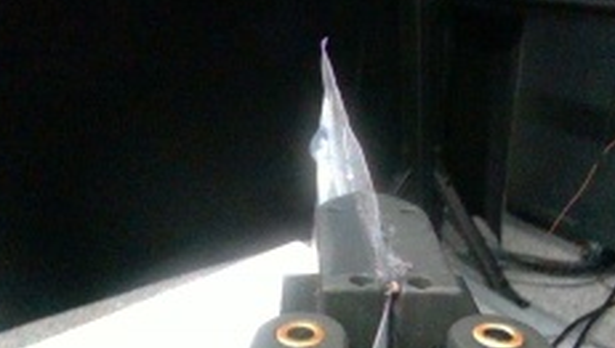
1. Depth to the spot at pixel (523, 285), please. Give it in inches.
62.5 in.
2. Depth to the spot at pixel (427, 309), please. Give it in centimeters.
7.9 cm.
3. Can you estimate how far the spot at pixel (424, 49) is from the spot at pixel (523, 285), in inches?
27.8 in.
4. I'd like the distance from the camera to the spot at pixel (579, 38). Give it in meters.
1.503 m.
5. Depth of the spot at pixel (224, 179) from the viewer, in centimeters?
138.3 cm.
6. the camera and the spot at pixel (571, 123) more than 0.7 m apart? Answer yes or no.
Yes.
